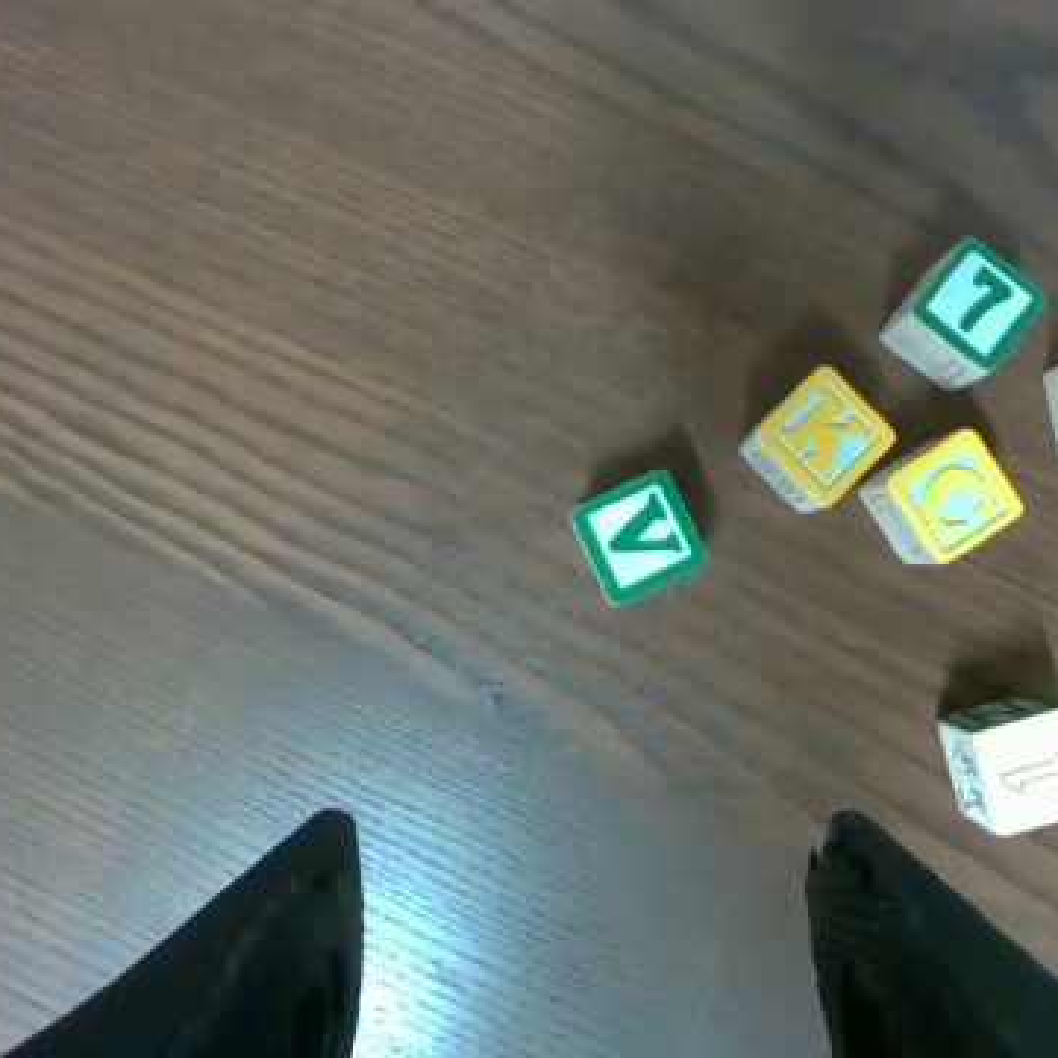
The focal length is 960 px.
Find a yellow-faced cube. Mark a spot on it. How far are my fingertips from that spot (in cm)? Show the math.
Where the fingertips would meet: at (570, 868), depth ≈ 9.5 cm
Yellow-faced cube: at (818, 442), depth ≈ 27.1 cm
Ahead = object depth − fingertip depth = 27.1 − 9.5 = 17.6 cm
Right of the fingertips ≈ 6.8 cm
Down from the fingertips ≈ -5.9 cm
Total distance = √(ahead² + right² + down²) = √(17.6² + 6.8² + (-5.9)²) = 19.8 cm
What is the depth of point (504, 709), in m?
0.297
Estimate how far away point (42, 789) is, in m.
0.295
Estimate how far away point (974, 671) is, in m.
0.298
